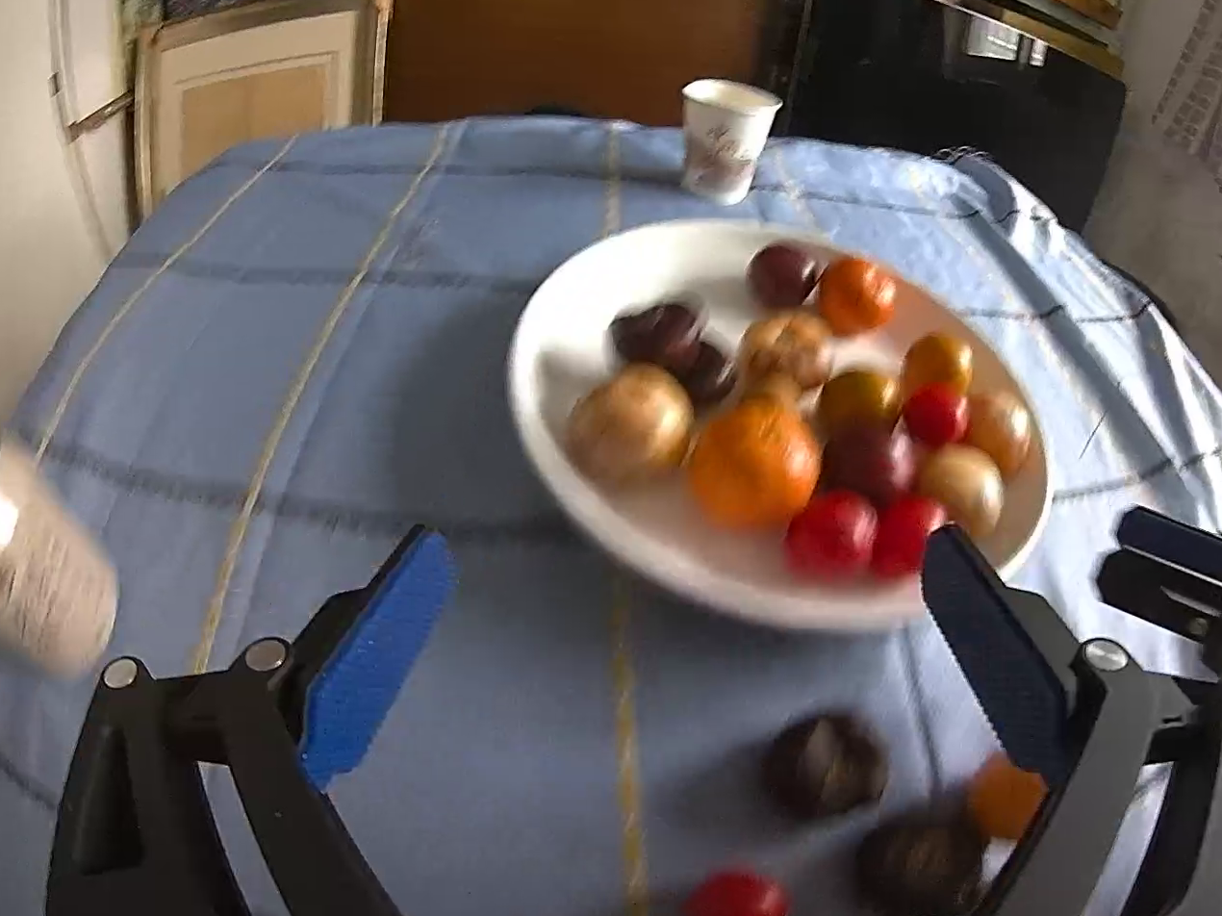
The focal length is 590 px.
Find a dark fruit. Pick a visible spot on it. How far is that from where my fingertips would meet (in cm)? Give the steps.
Where the fingertips would meet: at (684, 524), depth ≈ 13.1 cm
Dark fruit: at (781, 275), depth ≈ 32.5 cm
Ahead = object depth - fingertip depth = 32.5 - 13.1 = 19.4 cm
Right of the fingertips ≈ 5.4 cm
Down from the fingertips ≈ -8.7 cm
Straight-line distance = √(ahead² + right² + down²) = √(19.4² + 5.4² + (-8.7)²) = 21.9 cm
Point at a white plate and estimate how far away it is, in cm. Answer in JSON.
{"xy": [573, 332], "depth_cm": 27.8}
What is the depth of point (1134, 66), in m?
1.14
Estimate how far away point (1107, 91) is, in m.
1.15
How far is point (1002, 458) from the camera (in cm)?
24.1
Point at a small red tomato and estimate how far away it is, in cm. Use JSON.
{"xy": [829, 541], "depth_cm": 19.3}
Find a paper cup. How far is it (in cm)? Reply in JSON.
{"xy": [728, 119], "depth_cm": 40.9}
